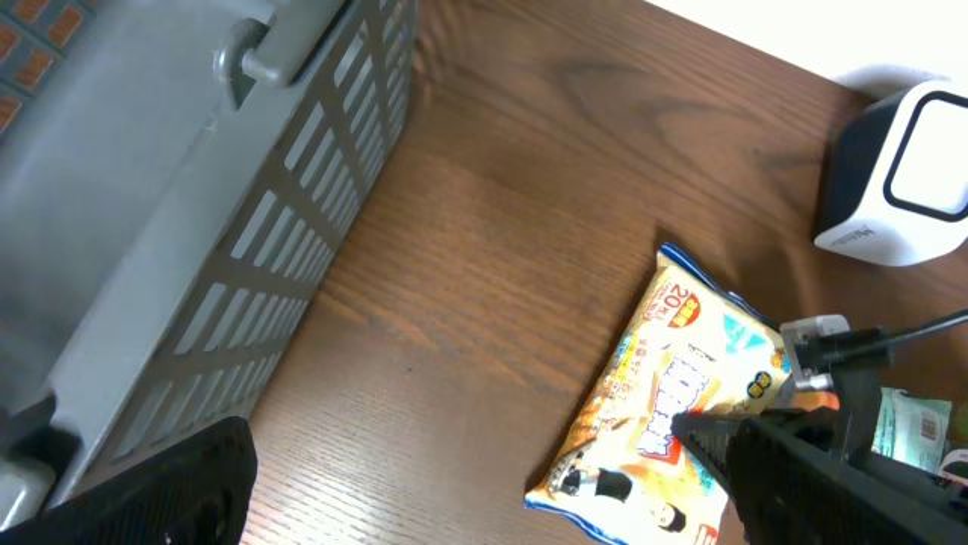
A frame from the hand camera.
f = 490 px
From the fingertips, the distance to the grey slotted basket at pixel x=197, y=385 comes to 15 cm.
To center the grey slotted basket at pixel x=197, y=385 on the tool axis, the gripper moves 12 cm to the left and 5 cm down.
